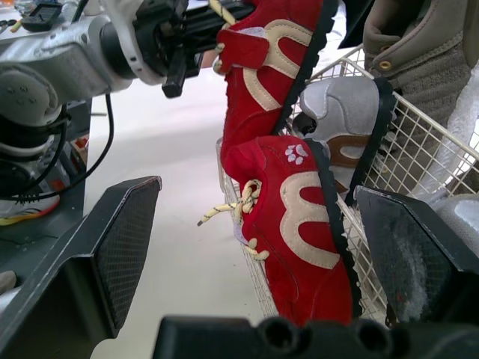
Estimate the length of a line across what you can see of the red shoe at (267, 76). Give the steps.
Physical span ≈ 6.2 cm
Opposite edges: (220, 53), (299, 92)
Span in the image = sqrt((299 - 220)^2 + (92 - 53)^2) = 88 px
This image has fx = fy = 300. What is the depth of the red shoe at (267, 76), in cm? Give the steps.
Distance from the camera = focal length * physical span / span in the image = 300 * 6.2 / 88 = 21.1 cm
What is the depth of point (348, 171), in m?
0.23
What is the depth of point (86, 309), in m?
0.06
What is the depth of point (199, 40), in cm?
21.5
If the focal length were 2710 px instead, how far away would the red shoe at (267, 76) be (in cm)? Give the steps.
Distance from the camera = focal length * physical span / span in the image = 2710 * 6.2 / 88 = 190.9 cm
